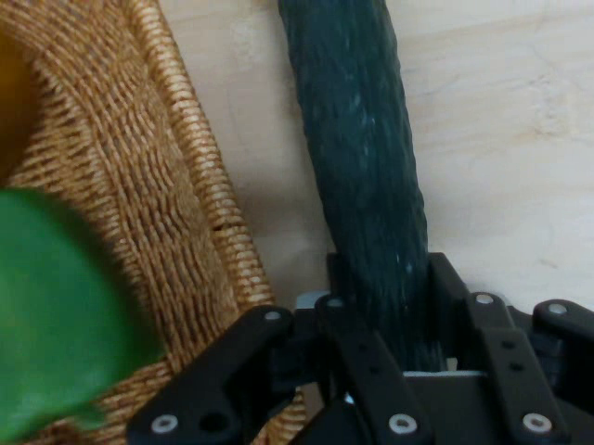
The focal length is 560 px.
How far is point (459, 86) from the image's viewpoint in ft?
0.68

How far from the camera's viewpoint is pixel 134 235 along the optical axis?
0.23 meters

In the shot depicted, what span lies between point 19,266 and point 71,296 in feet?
0.07

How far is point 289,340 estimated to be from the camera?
143 millimetres

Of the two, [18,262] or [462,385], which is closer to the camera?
[462,385]

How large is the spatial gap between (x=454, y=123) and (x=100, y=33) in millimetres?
144

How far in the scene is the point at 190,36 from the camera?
0.23 meters

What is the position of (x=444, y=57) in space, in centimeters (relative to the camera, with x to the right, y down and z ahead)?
(5.4, -6.1, 20.9)

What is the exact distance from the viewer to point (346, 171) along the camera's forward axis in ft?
0.57

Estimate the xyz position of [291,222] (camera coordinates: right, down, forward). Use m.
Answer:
(-0.002, 0.000, 0.218)

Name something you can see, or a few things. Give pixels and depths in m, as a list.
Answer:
- cucumber [362, 167]: 0.173 m

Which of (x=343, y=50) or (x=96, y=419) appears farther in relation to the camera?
(x=96, y=419)

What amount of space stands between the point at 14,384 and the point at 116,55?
129 mm

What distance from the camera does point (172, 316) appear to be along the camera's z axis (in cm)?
22.1

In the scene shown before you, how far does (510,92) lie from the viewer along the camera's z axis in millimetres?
203

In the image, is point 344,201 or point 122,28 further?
point 122,28

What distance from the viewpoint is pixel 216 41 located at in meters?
0.23

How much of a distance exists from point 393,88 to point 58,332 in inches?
5.53
